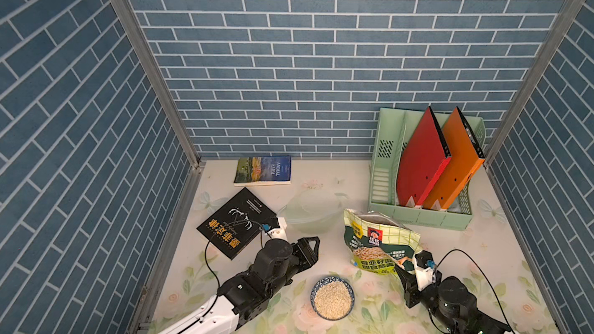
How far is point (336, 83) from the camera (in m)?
1.01
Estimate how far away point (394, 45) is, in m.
0.92
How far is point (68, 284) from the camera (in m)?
0.66
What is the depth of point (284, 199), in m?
1.10
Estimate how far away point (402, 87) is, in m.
1.02
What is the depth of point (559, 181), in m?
0.89
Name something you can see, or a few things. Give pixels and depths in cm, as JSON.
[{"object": "blue patterned ceramic bowl", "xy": [332, 298], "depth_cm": 81.0}, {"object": "red binder folder", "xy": [428, 148], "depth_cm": 82.9}, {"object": "black Murphy's law book", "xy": [232, 227], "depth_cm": 98.7}, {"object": "orange binder folder", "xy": [463, 147], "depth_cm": 87.8}, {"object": "blue Animal Farm book", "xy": [250, 170], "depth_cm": 118.6}, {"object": "mint green file rack", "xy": [394, 125], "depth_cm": 104.1}]
